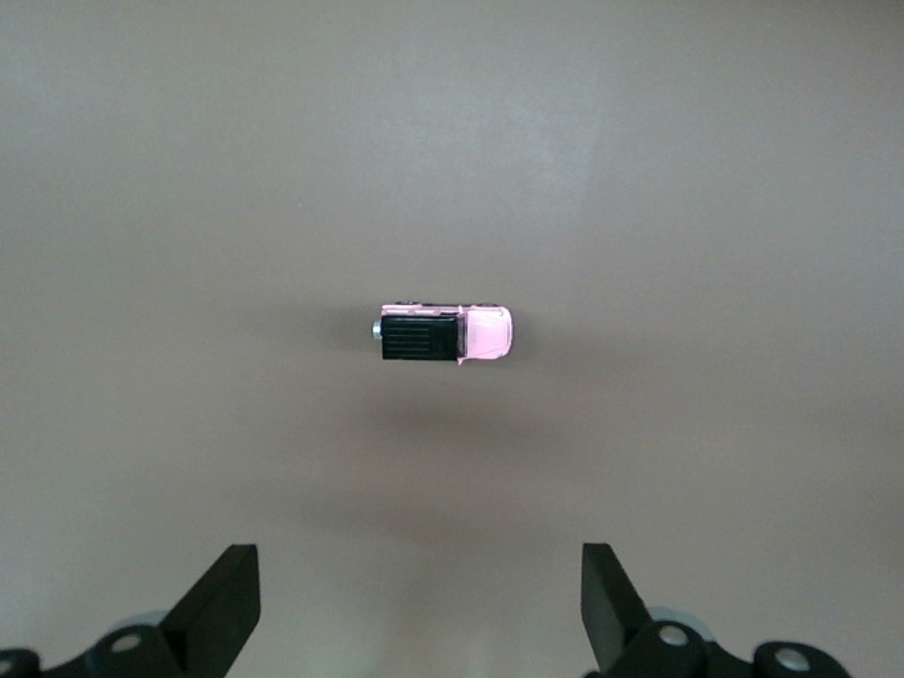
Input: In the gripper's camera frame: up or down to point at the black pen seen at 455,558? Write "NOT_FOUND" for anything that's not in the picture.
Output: NOT_FOUND
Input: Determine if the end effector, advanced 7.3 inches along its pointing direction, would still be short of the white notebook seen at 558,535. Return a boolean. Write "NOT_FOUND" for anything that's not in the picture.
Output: NOT_FOUND
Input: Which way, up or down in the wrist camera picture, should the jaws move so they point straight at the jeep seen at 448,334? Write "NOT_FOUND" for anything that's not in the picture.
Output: Move up in the image.
